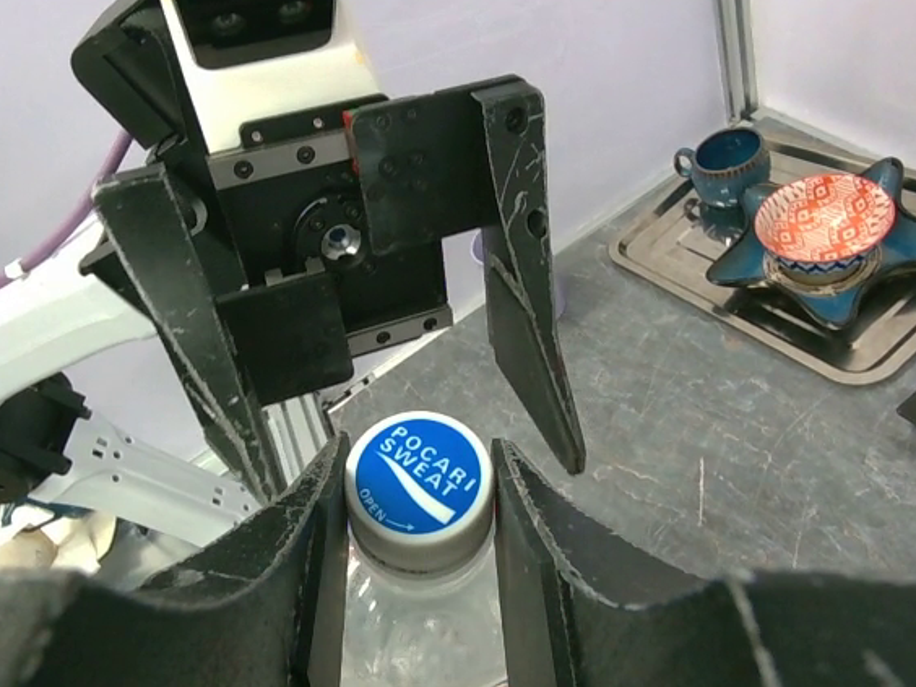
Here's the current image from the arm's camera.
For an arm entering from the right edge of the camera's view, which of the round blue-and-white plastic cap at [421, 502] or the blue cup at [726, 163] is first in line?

the blue cup

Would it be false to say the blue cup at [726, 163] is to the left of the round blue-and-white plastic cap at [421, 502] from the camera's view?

yes

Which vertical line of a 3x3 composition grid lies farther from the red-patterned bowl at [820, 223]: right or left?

left

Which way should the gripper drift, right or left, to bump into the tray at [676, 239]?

right

